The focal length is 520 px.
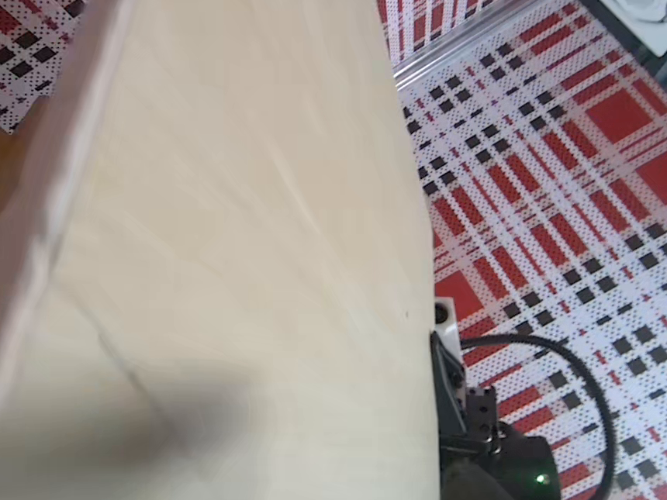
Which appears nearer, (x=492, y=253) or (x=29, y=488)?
(x=29, y=488)

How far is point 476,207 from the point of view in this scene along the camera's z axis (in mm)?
946

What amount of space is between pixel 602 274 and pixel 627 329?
0.080m

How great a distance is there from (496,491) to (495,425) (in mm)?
420

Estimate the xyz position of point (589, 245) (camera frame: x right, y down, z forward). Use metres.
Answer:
(0.385, -0.012, 0.912)

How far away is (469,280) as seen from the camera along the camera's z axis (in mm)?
925

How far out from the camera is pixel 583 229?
3.008ft

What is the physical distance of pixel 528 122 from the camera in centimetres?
96.0

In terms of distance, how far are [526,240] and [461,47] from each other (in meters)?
0.344

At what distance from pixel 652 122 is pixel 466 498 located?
3.263 feet

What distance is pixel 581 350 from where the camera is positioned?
0.886 m

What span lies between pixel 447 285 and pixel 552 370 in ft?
0.599

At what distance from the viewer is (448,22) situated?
3.116 feet

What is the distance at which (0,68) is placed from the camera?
0.531 metres

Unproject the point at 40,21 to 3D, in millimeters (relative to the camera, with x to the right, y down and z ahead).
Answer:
(-319, -234, 505)

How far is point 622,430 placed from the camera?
86.1 centimetres

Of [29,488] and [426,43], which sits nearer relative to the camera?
[29,488]

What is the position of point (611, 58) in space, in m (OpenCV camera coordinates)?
(0.455, -0.307, 0.965)

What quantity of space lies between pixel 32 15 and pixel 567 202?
82.5 cm

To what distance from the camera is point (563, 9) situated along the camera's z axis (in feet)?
3.264
